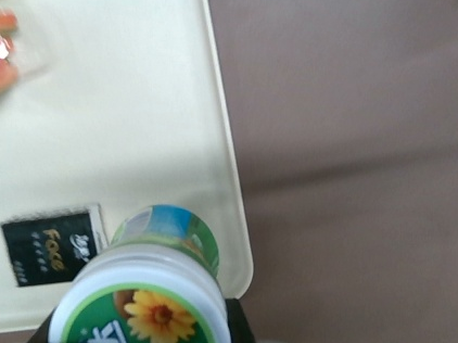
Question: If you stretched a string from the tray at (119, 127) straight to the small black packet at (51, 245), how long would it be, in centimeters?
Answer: 10.4 cm

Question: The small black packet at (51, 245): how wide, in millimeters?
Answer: 75 mm

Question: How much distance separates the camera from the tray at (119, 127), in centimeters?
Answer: 32.0 cm

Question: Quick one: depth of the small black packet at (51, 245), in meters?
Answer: 0.319 m

